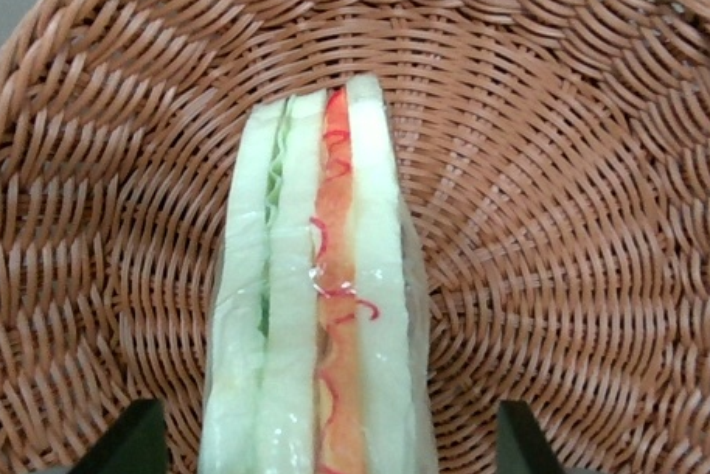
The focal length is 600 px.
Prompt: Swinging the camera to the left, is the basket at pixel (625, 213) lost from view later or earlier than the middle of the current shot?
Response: earlier

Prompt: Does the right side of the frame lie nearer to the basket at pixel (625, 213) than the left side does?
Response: yes

